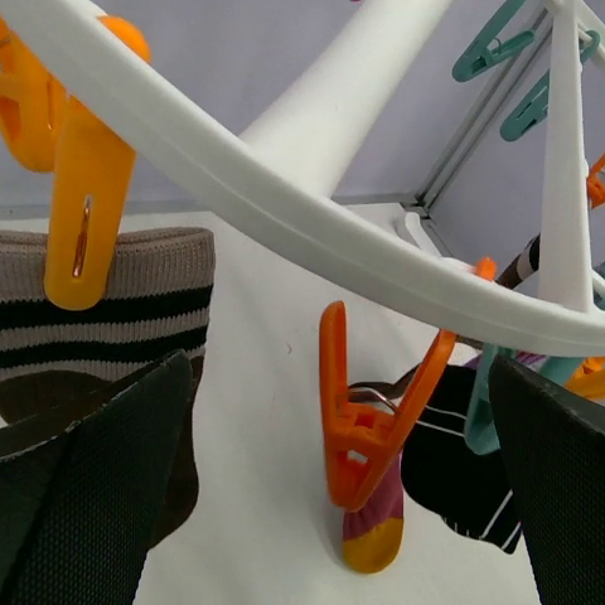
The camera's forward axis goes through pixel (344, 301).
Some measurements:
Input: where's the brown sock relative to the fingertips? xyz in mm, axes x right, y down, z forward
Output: -57, -32, 8
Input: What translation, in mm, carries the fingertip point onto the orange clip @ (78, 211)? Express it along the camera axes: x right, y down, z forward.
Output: -69, -43, -17
